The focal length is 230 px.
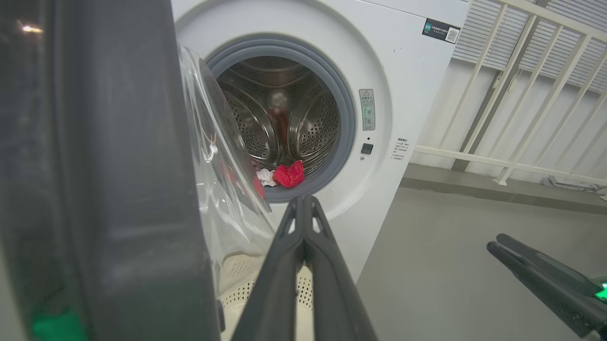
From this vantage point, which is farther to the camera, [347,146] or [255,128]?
[255,128]

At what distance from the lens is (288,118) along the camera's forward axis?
831mm

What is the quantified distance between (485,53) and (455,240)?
1.07 meters

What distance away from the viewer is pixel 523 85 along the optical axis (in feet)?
4.53

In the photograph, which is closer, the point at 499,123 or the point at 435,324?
the point at 435,324

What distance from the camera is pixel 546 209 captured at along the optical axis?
1557 mm

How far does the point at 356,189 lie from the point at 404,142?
148 mm

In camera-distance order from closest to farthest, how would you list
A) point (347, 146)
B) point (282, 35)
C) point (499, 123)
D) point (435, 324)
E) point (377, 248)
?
point (282, 35), point (347, 146), point (435, 324), point (377, 248), point (499, 123)

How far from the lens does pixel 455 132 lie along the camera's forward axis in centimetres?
158.4

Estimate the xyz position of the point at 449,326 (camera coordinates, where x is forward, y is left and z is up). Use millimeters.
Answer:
(692, -446, -437)

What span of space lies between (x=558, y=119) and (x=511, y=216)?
77.0 centimetres

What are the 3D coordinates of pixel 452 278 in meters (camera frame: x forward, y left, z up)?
(0.867, -0.563, -0.362)

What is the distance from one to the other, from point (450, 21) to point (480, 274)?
3.139 ft

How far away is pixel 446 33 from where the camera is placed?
15.16 inches

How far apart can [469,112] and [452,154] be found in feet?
0.96

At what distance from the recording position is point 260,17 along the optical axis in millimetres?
374

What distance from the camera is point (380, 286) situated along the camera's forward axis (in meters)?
0.78

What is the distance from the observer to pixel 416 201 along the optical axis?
4.462 ft

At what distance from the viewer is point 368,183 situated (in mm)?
531

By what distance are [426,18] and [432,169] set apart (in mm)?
1498

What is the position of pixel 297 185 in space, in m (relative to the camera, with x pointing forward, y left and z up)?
(0.567, 0.016, -0.004)

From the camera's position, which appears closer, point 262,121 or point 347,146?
point 347,146

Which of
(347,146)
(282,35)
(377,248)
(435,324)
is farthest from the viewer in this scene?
(377,248)
